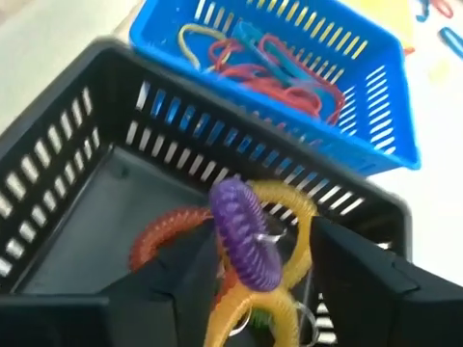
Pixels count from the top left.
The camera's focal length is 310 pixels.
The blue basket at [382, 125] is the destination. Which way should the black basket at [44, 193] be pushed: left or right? right
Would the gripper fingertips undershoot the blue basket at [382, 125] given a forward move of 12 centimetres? no
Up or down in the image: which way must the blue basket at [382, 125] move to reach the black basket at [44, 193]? down
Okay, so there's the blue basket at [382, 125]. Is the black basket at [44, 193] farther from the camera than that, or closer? closer
